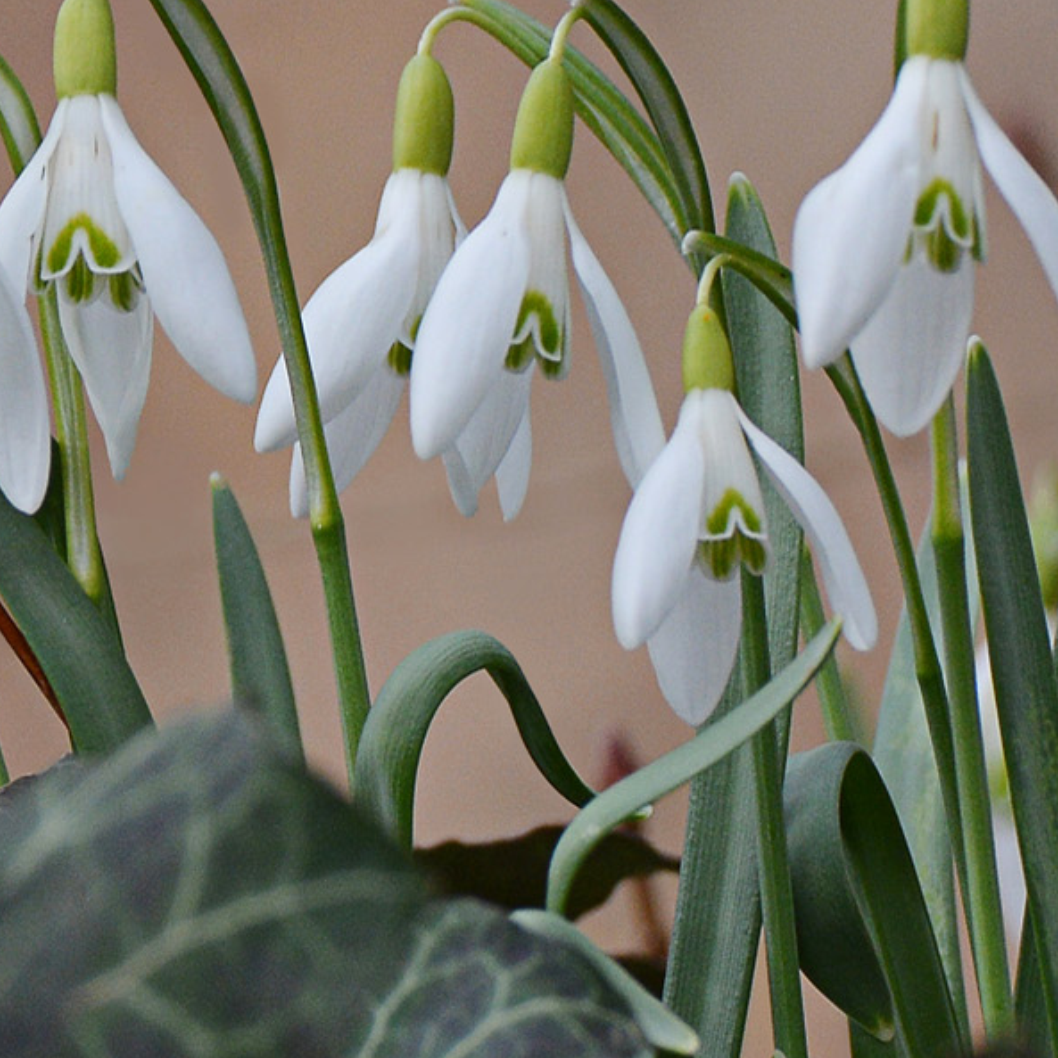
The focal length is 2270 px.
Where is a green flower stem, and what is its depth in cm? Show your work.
Pixel: (909, 605)
Edge pixels: (848, 355), (964, 1005)
Size in pixels = √((964 - 848)² + (1005 - 355)²) = 660 px
True size ≈ 5.4 cm
Distance = focal length × true size / size in pixels = 2270 × 5.4 / 660 = 18.6 cm
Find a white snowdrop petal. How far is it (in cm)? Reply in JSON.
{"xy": [1049, 245], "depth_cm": 16.8}
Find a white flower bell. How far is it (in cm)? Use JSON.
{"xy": [928, 222], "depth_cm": 16.8}
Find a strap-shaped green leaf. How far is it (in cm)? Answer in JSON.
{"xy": [1039, 773], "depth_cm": 18.3}
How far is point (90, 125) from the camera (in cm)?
19.5
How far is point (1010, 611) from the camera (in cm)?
18.4
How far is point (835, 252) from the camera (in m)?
0.161
